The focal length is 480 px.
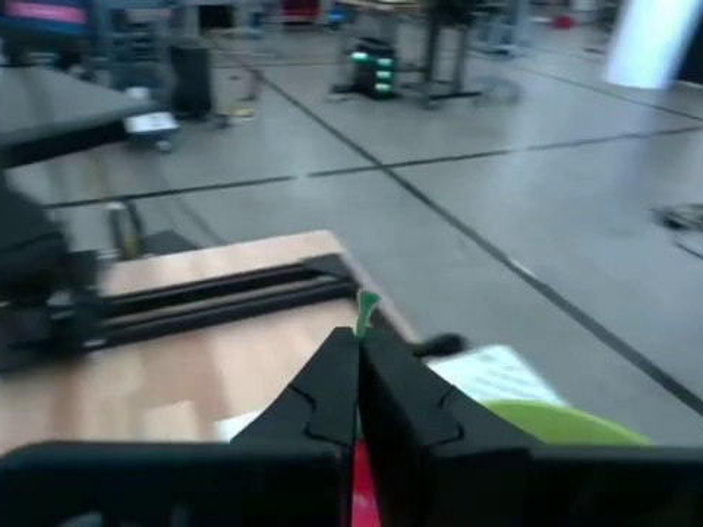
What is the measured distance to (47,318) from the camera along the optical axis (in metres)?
0.477

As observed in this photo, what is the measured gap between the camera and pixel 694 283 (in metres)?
2.208

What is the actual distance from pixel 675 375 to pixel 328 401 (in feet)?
6.609

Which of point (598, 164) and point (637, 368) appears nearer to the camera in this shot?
point (637, 368)

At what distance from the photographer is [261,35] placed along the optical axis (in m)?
5.399

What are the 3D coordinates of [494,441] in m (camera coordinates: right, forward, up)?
(0.018, 0.061, -0.022)

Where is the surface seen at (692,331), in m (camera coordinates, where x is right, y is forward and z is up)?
(1.299, 1.920, -0.261)

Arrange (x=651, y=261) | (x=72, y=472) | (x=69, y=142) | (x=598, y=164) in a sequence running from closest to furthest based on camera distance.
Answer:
(x=72, y=472) < (x=69, y=142) < (x=651, y=261) < (x=598, y=164)

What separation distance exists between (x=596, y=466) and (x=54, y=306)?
56.2cm

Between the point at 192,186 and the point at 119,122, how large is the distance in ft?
6.579

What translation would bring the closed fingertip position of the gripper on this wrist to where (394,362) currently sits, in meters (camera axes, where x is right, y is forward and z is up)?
(0.006, -0.023, 0.001)

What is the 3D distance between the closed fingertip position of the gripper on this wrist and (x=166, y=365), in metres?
0.452

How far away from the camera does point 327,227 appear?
242.0cm

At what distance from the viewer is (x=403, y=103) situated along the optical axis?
4410 millimetres

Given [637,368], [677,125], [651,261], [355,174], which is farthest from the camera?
[677,125]

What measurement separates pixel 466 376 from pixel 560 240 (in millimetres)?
2325

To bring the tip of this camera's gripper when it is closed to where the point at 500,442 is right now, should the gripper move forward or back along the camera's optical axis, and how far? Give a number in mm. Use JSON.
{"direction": "back", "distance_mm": 49}

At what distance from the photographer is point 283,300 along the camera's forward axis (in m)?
0.592

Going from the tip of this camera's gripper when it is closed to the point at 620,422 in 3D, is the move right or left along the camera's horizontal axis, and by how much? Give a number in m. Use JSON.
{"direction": "right", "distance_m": 0.822}

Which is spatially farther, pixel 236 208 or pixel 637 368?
pixel 236 208

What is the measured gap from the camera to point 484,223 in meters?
2.564

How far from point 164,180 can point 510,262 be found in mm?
1975

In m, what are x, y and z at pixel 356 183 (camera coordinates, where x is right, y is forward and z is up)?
(0.025, 2.885, 0.479)

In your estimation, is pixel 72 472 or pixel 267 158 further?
pixel 267 158

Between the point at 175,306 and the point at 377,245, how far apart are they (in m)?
1.775

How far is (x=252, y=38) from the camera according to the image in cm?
538.0

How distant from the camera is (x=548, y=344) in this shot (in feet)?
5.902
